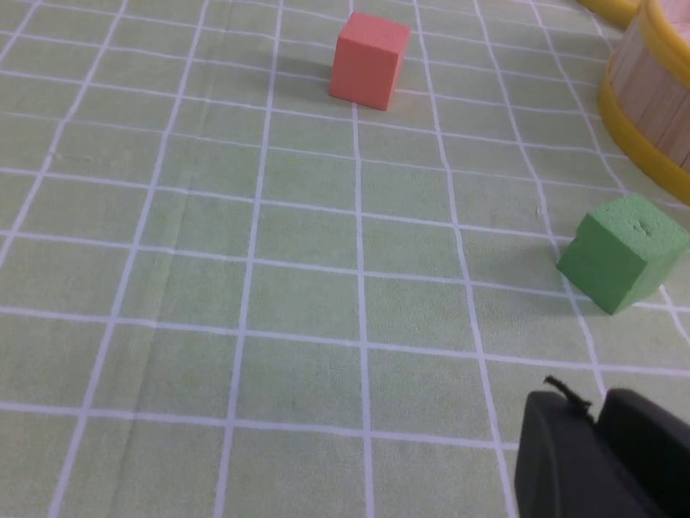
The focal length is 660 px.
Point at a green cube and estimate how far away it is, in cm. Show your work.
Pixel: (625, 251)
Endpoints: (588, 295), (657, 208)
Size in pixels = sqrt((657 - 588)**2 + (295 - 208)**2) = 111 px
Real size ~ 4.9 cm
Distance = focal length * real size / size in pixels = 660 * 4.9 / 111 = 29.1 cm
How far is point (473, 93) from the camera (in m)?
0.430
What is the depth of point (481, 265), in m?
0.319
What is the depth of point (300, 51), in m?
0.432
